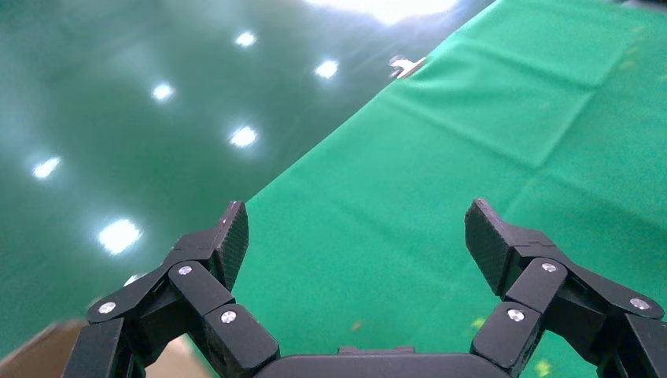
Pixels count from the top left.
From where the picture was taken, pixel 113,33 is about 781 mm away.
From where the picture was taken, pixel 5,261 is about 487 mm away.
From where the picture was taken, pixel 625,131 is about 589 mm away.
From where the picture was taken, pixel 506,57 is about 712 mm away.
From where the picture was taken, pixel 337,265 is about 462 mm away.
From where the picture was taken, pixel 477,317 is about 420 mm away.
